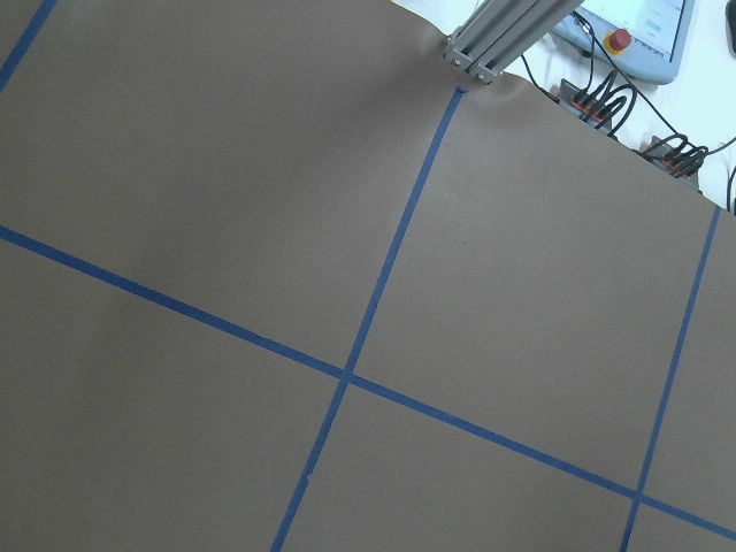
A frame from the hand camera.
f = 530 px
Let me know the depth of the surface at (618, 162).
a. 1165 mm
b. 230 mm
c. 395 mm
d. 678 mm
d
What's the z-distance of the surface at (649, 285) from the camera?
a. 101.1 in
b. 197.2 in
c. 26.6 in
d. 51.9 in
c
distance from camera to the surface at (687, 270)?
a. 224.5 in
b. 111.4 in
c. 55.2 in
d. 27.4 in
d
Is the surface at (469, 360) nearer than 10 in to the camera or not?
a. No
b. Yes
a
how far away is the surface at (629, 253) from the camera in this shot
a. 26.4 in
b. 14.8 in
a
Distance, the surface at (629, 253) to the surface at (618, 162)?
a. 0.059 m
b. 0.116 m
b
